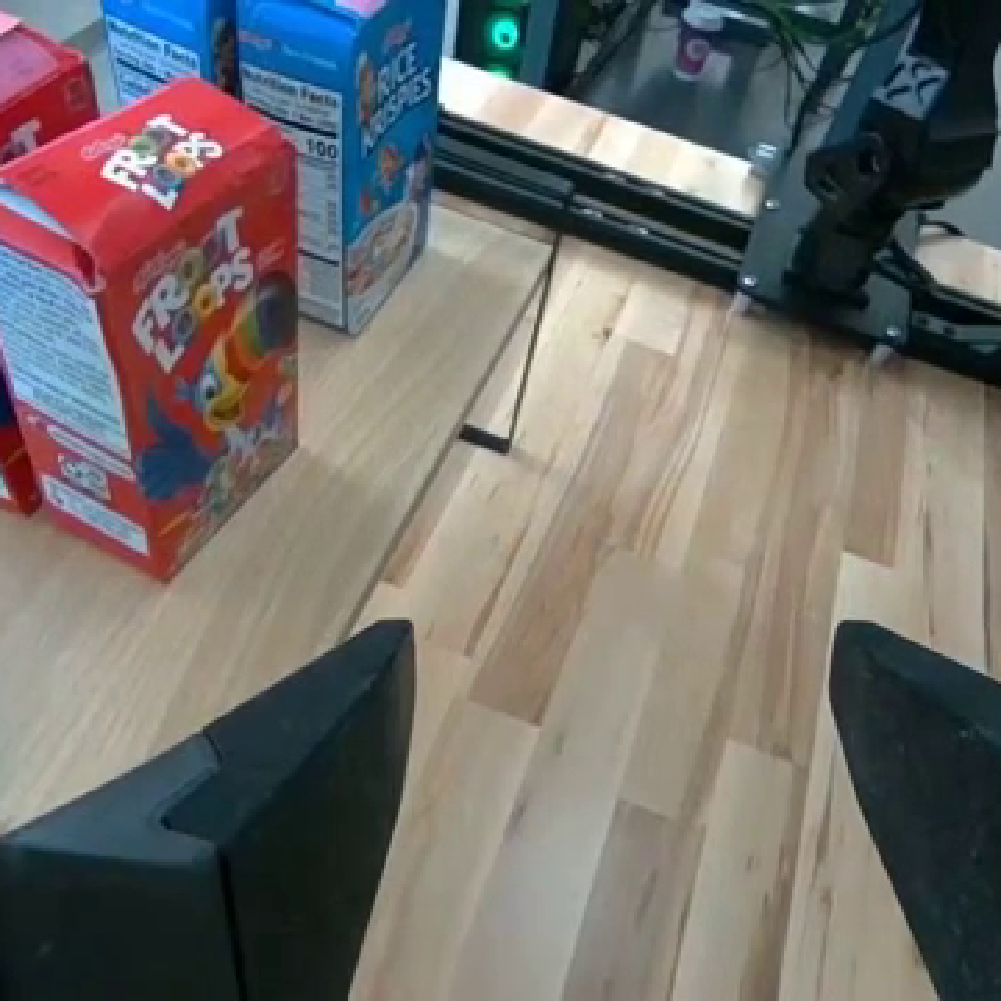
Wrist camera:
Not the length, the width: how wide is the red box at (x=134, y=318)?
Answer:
7.9 cm
